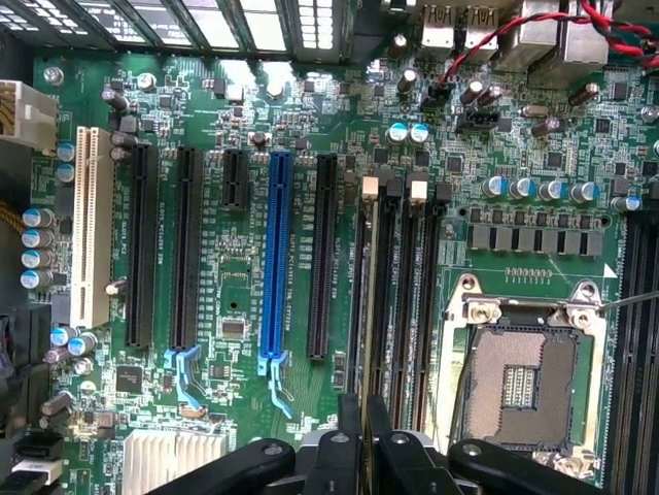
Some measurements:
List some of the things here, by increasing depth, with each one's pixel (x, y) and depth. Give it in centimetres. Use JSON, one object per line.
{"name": "white power connector", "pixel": [28, 117], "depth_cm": 16.4}
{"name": "white expansion slot", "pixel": [92, 236], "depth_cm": 17.2}
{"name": "black expansion slot", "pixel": [236, 171], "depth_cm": 17.7}
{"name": "green motherboard", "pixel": [527, 178], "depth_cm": 17.8}
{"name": "blue expansion slot", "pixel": [281, 167], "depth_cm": 17.8}
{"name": "black expansion slot", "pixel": [325, 202], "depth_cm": 18.0}
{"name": "black expansion slot", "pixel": [142, 233], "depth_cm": 18.0}
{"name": "black expansion slot", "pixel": [186, 227], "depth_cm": 18.1}
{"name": "silver heatsink", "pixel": [151, 459], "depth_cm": 18.4}
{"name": "black memory slot", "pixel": [386, 226], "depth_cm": 18.4}
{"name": "black memory slot", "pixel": [425, 318], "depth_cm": 18.7}
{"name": "black memory slot", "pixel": [402, 336], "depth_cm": 18.7}
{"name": "black memory slot", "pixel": [357, 305], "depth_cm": 18.8}
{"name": "black expansion slot", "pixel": [632, 460], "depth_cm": 19.1}

